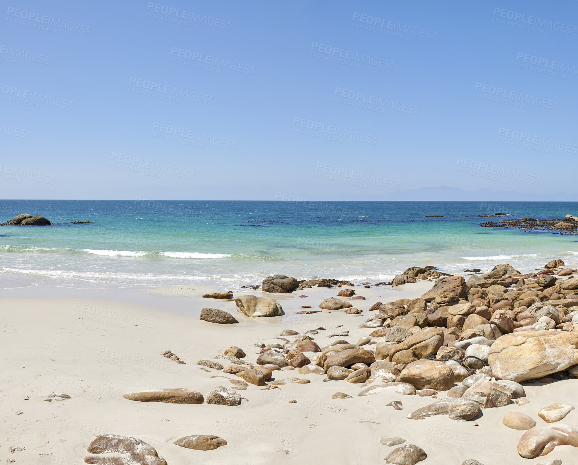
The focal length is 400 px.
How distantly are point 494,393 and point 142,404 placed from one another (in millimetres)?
4335

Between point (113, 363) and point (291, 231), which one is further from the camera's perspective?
point (291, 231)

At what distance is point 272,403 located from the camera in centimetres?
550

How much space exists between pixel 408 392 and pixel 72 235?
122ft

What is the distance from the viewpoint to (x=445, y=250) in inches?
1084

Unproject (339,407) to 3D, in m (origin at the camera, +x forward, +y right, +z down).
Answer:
(5.31, 0.67, 2.31)

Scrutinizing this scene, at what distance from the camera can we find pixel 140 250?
26.0m

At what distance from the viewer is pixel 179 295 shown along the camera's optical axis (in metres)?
13.8

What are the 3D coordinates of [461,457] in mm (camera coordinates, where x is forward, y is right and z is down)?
(3936, 1693, 2200)

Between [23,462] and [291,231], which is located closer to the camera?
[23,462]

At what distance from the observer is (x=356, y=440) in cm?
438

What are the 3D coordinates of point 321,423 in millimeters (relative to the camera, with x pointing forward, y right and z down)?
(4855, 395, 2306)

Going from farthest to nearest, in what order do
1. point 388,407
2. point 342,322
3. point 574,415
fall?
point 342,322, point 388,407, point 574,415

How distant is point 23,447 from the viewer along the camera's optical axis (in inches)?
151

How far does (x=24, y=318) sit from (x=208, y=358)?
5.32 m

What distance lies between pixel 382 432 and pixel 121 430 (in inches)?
112

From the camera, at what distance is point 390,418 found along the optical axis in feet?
15.9

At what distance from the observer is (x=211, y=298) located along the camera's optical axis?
13.5 m

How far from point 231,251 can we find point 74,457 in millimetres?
22462

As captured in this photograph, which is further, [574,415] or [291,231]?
[291,231]

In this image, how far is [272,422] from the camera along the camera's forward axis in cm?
487

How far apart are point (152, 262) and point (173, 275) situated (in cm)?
410

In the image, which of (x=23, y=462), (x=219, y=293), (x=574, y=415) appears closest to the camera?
(x=23, y=462)
